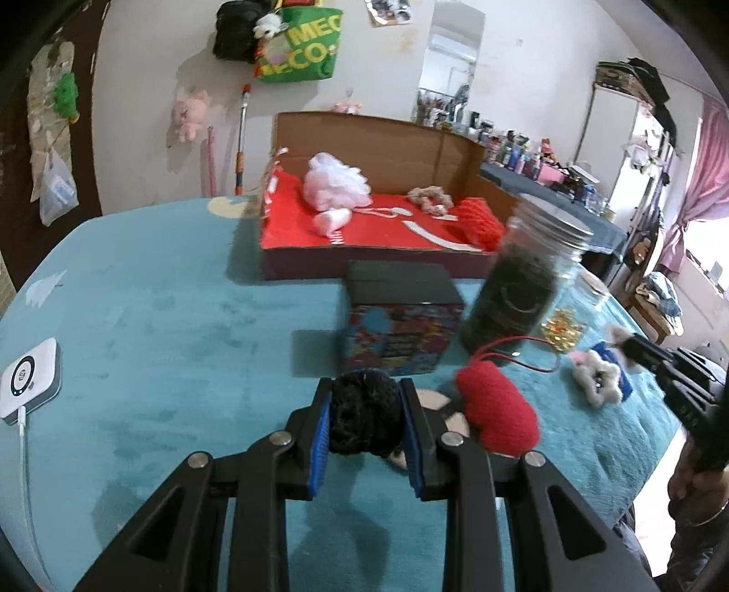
**How far from the camera would you say the black fuzzy pom-pom located at [364, 417] is? Roughly is fine.**
Its depth is about 0.10m.

**How far from the camera would you say the open cardboard box located at [373, 219] is? Roughly is fine.**
Its depth is about 0.36m.

**How far from the camera would you say the white bath pouf located at [335, 180] is? Roughly is fine.**
Its depth is about 0.33m.

**How far from the camera would you say the spot at [439, 235] is? Roughly is fine.**
Its depth is about 0.36m.

**How far from the camera would you say the white-and-pink fluffy toy located at [597, 376] is? Roughly is fine.**
Its depth is about 0.20m.

**How far from the camera would you say the red plush heart located at [499, 417] is? Roughly is fine.**
Its depth is about 0.14m.

**Tell me how far it is between the black fuzzy pom-pom located at [364, 417] and the red plush heart located at [499, 417]. Roughly is fine.**
Straight line: 0.09m.

**Is the spot at [478, 381] out past 0.2m from the camera? (Y/N)**
N.

